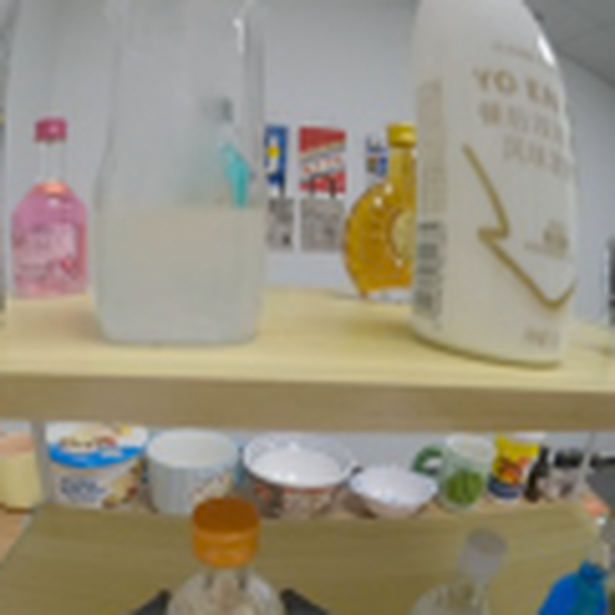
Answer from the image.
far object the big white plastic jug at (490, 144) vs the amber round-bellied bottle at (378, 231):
The amber round-bellied bottle.
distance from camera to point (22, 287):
189 mm.
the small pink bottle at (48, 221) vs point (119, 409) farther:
The small pink bottle at (48, 221).
